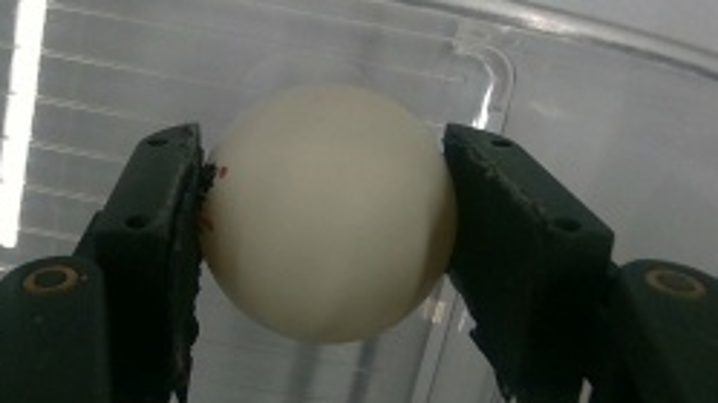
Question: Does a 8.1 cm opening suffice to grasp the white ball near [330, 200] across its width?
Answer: Yes

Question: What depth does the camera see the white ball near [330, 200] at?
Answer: 7.5 cm

